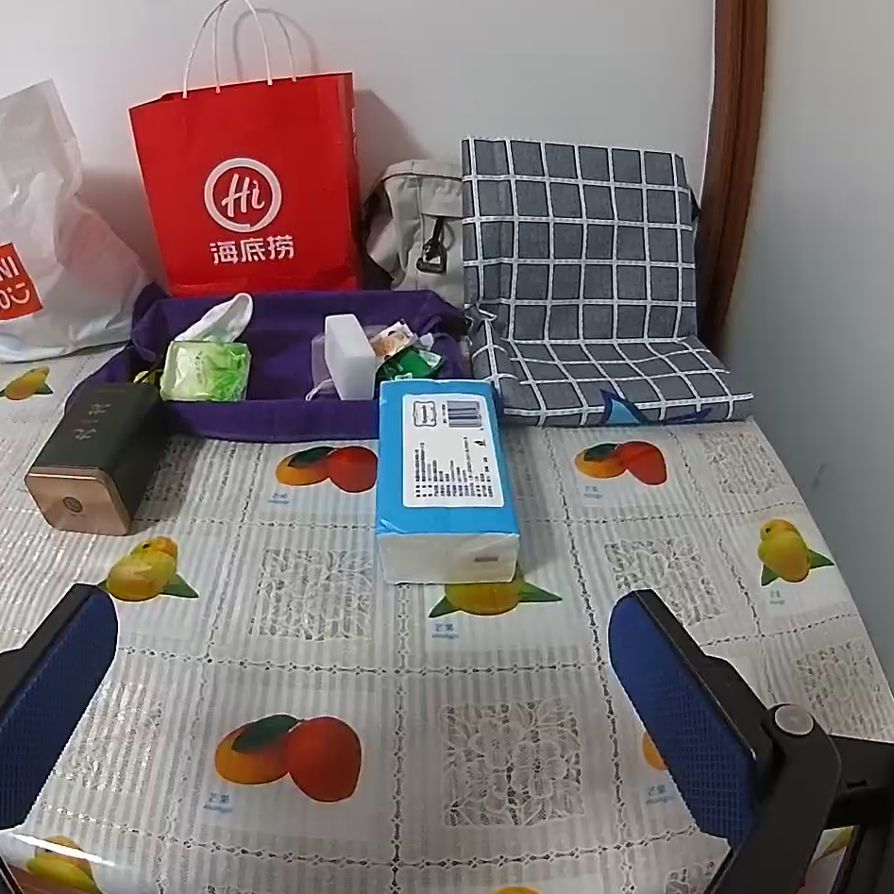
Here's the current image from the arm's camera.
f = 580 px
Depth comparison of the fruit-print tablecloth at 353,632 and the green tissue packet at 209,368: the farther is the green tissue packet.
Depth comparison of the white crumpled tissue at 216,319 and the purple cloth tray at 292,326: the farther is the purple cloth tray.
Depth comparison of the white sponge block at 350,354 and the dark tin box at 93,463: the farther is the white sponge block.
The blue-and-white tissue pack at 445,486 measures 88 mm across.
